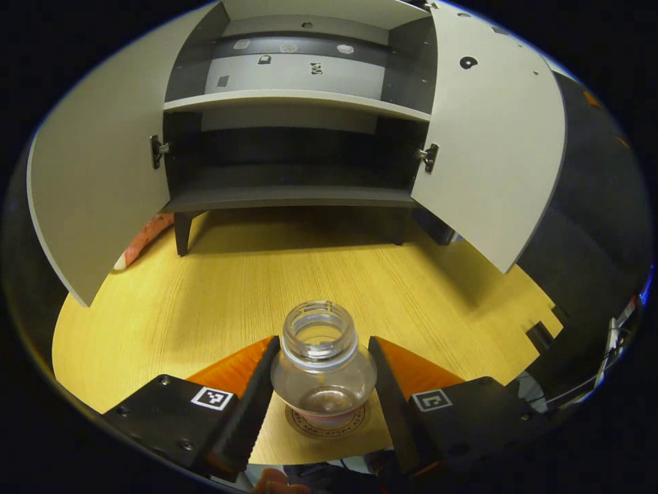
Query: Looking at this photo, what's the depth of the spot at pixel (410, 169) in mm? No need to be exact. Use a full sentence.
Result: The range from the camera to the spot at pixel (410, 169) is 391 mm.
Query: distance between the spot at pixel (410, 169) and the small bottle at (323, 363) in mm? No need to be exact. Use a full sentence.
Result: The Euclidean distance from the spot at pixel (410, 169) to the small bottle at (323, 363) measures 417 mm.
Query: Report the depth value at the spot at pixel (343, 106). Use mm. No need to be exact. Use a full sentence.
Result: The distance between the lens and the spot at pixel (343, 106) is 354 mm.
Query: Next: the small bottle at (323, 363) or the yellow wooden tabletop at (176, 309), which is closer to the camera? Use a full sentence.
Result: Comparing the small bottle at (323, 363) and the yellow wooden tabletop at (176, 309), the smaller distance from the camera belongs to the small bottle.
